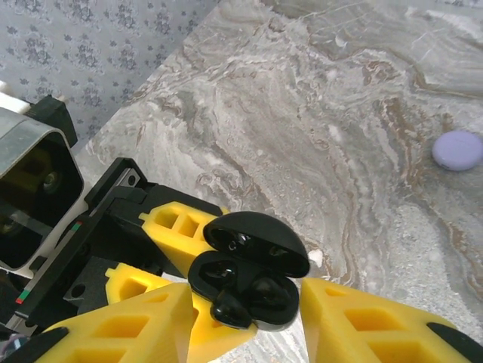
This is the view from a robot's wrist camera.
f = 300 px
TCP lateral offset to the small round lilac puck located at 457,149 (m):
0.248 right
